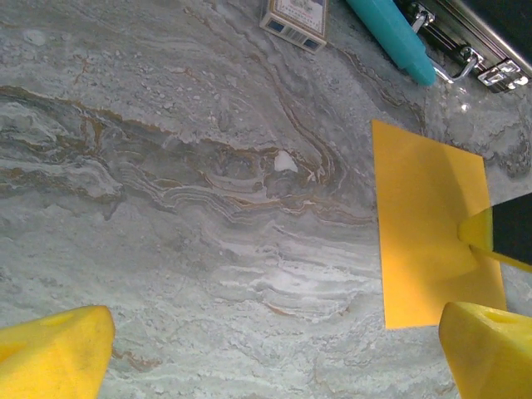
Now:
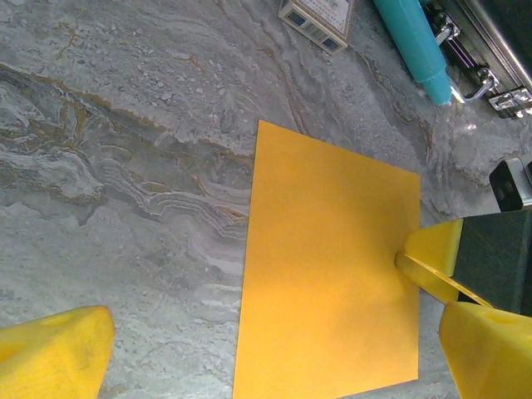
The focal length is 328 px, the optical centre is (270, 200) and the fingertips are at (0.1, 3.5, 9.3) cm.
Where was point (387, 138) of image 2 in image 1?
[379, 122]
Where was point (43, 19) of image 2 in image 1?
[60, 54]
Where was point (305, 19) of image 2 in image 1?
[284, 25]
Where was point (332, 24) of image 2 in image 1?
[310, 26]
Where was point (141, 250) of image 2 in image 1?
[160, 239]
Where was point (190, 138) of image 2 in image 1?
[193, 139]
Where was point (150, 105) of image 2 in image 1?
[155, 113]
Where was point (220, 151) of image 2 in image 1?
[221, 148]
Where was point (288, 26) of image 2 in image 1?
[269, 33]
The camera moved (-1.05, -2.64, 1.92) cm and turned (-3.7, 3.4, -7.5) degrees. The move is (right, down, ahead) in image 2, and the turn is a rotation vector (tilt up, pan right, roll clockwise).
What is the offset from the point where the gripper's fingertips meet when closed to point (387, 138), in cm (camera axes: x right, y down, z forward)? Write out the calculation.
In image 1: (379, 122)
Lens distortion: small
Corrected for the turn = (379, 122) rotated by (3.7, -3.4, 7.5) degrees = (370, 115)
Parallax in y = 115 - 138 = -23 px
Pixels from centre = 115 - 200 = -85 px
Depth = (focal length * move down - pixels from centre * move ahead) / parallax = (328 * (-2.64) - (-85) * 1.92) / (-23) = (-865.92 - (-163.2)) / (-23) = -702.72 / (-23) = 30.6 cm
Right of the camera ≈ 11.1 cm
Down from the camera ≈ -5.8 cm
Offset = (right, down, depth) - fingertips = (11.1, -5.8, 30.6) - (0.1, 3.5, 9.3) = (11.0, -9.3, 21.3) cm
Would the fingertips close on that exact spot? no
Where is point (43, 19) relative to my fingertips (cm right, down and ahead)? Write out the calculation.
In image 1: (60, 54)
Lens distortion: small
Corrected for the turn = (60, 54) rotated by (3.7, -3.4, 7.5) degrees = (48, -9)
Parallax in y = -9 - 19 = -28 px
Pixels from centre = -9 - 200 = -209 px
Depth = (focal length * move down - pixels from centre * move ahead) / parallax = (328 * (-2.64) - (-209) * 1.92) / (-28) = (-865.92 - (-401.28)) / (-28) = -464.64 / (-28) = 16.6 cm
Right of the camera ≈ -11.7 cm
Down from the camera ≈ -9.3 cm
Offset = (right, down, depth) - fingertips = (-11.7, -9.3, 16.6) - (0.1, 3.5, 9.3) = (-11.8, -12.8, 7.3) cm
Would the fingertips close on that exact spot? no
